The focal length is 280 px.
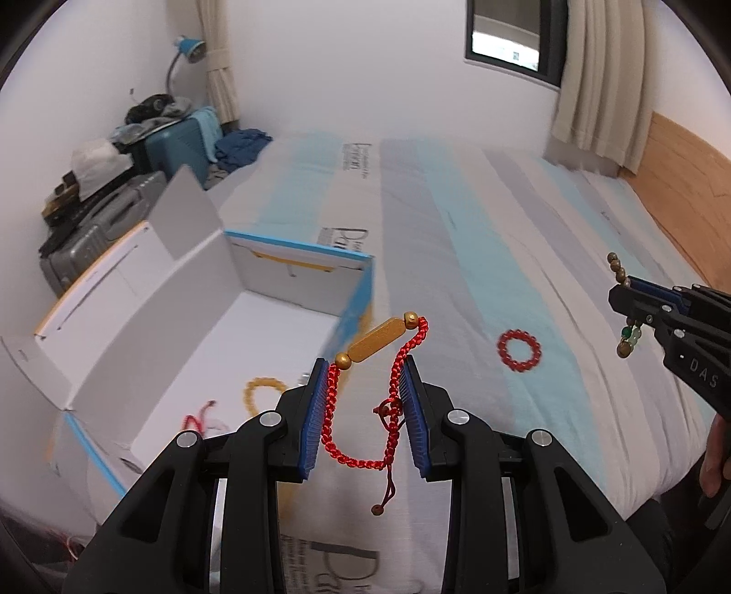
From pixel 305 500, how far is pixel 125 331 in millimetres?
274

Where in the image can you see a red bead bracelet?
(519, 347)

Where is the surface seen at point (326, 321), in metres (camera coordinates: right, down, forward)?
(-0.053, 0.030, 0.400)

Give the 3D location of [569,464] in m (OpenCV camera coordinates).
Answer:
(0.056, 0.044, 0.051)

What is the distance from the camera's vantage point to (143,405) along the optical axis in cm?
26.7

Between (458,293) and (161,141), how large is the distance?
3.095 ft

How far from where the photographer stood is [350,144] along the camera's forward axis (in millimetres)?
970

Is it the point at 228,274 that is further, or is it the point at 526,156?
the point at 526,156

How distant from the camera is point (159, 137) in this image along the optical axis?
0.60 meters

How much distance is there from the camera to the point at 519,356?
1.190 ft

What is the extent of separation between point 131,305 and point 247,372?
0.31 m

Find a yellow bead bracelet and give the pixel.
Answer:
[261, 393]

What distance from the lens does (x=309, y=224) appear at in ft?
2.03

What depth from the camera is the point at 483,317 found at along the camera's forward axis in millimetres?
418

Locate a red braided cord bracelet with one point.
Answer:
(361,459)

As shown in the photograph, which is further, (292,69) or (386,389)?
(292,69)

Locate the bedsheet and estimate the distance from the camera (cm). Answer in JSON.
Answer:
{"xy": [457, 229], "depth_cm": 61.6}

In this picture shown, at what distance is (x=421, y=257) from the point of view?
53.3 centimetres

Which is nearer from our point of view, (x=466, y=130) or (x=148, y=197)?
(x=148, y=197)

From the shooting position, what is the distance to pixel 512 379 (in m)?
0.34

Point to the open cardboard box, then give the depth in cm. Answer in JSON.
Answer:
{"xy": [302, 261], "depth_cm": 35.0}

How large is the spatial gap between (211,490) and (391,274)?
0.45 meters
